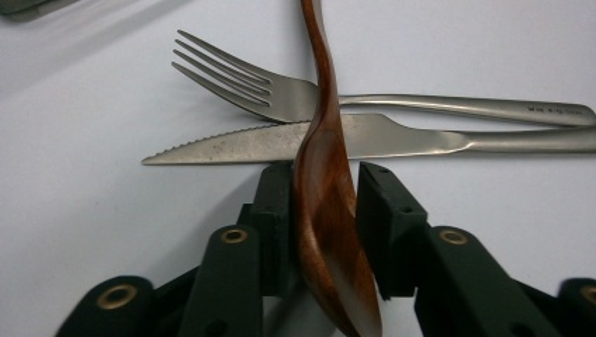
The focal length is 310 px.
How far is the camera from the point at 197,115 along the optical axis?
128 millimetres

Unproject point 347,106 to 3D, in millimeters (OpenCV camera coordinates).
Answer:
(22, -28, 138)

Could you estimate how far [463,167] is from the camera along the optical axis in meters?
0.13

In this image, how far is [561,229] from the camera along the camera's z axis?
0.411ft

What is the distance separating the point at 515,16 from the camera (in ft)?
0.58

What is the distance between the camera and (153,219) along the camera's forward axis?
0.11 m

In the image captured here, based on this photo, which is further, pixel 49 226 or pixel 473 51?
pixel 473 51

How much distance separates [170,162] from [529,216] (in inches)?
5.79

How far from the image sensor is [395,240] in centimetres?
7.1

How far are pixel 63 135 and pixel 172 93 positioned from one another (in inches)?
1.73

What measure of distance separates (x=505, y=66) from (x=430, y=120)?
2.41 inches

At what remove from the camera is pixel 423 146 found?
12.9 centimetres

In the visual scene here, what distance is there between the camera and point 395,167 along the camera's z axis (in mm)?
126

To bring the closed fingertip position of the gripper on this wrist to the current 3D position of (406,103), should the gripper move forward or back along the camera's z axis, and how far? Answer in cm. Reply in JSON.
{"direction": "forward", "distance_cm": 2.6}

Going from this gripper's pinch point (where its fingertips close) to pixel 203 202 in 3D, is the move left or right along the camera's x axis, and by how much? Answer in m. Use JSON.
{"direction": "left", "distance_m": 0.045}

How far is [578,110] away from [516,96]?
0.03 metres

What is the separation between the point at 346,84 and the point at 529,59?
0.352ft

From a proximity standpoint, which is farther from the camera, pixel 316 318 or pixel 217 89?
pixel 217 89

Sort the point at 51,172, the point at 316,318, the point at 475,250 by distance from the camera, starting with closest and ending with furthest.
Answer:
1. the point at 475,250
2. the point at 316,318
3. the point at 51,172

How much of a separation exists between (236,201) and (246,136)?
2.7 centimetres

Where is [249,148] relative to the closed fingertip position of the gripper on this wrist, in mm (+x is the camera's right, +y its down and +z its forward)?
(-29, -16, 9)

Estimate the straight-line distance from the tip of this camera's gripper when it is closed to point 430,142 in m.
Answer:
0.05

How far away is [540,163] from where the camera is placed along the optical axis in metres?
0.14

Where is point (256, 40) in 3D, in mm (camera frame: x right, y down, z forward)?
(-20, -63, 148)

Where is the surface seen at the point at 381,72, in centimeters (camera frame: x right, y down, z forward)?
(4.1, -4.7, 14.9)

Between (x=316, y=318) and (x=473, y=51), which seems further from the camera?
(x=473, y=51)

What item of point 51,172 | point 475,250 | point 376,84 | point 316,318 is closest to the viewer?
point 475,250
